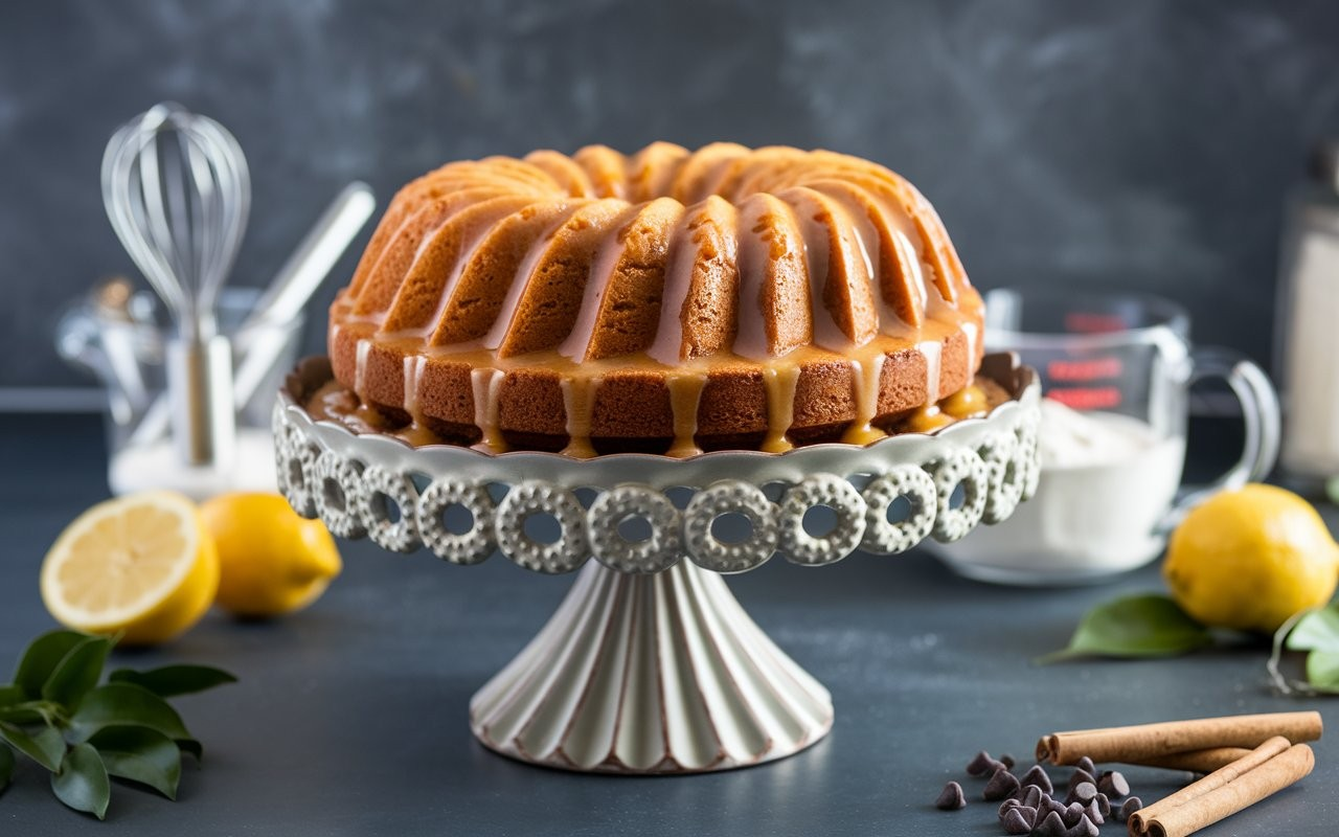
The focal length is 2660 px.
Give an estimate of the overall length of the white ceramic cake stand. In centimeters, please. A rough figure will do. 25 centimeters.
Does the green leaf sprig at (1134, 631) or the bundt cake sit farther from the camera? The green leaf sprig, it's more distant.
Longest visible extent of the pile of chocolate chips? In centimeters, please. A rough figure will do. It comes to about 7 centimeters.
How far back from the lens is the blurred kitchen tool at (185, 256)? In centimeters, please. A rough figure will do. 134 centimeters, roughly.
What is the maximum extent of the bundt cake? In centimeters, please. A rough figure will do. That's around 22 centimeters.
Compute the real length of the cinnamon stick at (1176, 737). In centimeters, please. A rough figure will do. around 10 centimeters
